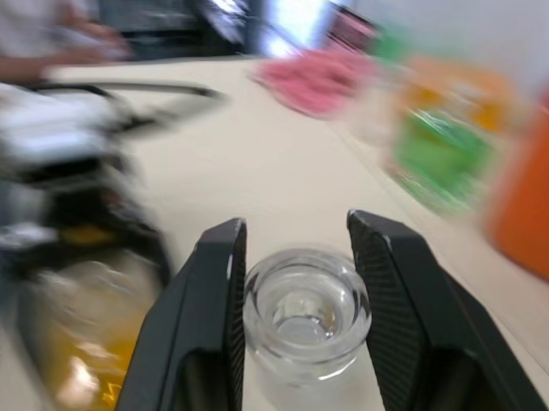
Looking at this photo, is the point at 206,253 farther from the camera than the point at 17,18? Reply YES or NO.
NO
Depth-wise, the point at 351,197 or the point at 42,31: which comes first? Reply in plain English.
Of the point at 351,197 and the point at 42,31, the lower depth value goes to the point at 351,197.
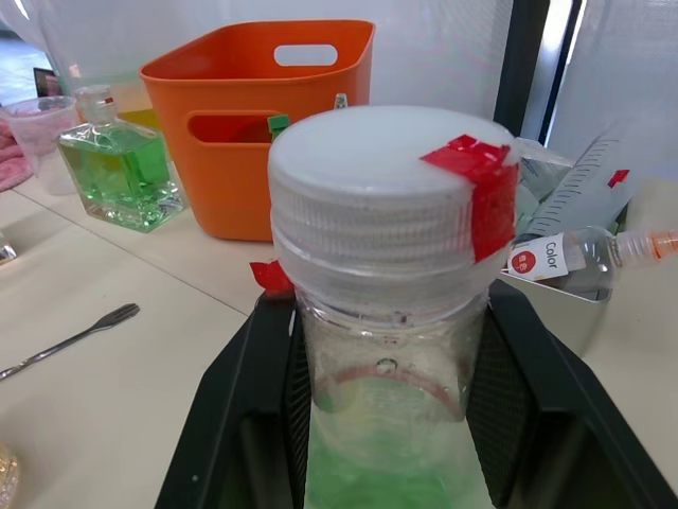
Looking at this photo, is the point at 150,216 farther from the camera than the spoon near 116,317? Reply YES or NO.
YES
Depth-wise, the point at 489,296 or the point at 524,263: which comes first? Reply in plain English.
Of the point at 489,296 and the point at 524,263, the lower depth value goes to the point at 489,296.
